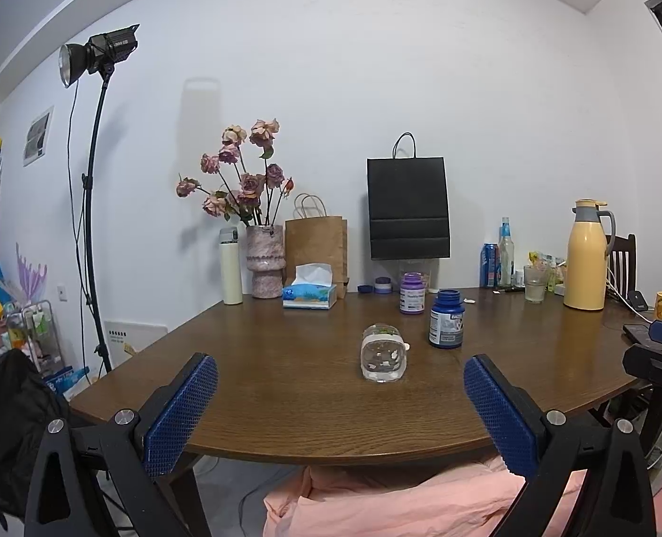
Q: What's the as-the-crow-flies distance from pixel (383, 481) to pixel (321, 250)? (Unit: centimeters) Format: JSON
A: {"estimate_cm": 71.8}
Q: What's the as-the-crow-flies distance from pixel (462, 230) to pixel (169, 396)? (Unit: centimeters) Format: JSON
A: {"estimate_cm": 107.3}
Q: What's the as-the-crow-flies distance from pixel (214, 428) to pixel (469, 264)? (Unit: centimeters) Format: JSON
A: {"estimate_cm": 99.8}
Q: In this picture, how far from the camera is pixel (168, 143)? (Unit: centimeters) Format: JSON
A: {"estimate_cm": 98.2}
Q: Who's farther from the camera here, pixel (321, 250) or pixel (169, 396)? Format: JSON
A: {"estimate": "pixel (321, 250)"}
